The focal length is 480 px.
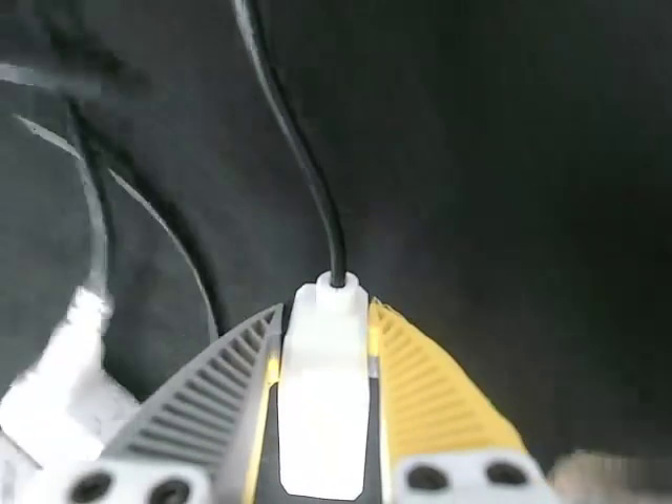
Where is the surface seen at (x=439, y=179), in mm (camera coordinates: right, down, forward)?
(37, -21, 152)

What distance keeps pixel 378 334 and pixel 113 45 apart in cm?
13.1

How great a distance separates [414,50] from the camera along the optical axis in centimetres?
14.6

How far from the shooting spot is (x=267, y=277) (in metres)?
0.170

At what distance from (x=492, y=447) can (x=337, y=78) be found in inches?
4.52

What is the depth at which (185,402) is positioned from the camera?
92mm

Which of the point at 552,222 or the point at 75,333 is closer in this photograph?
the point at 552,222

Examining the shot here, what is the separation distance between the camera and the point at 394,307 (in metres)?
0.163

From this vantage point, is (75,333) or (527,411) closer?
(527,411)

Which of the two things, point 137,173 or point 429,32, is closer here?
point 429,32

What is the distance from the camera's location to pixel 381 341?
0.397 feet

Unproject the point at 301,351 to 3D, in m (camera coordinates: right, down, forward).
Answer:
(-0.006, 0.027, 0.120)

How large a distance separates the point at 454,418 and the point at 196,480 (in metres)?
0.047

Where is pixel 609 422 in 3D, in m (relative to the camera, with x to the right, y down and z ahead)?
(0.093, 0.058, 0.156)

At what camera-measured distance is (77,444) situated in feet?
0.588

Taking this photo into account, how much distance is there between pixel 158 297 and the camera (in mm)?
180

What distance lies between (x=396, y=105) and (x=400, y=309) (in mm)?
67

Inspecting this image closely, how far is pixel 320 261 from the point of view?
0.542ft

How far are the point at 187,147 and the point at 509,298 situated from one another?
120 mm

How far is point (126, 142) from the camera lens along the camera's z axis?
0.170 meters

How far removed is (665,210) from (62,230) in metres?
0.204
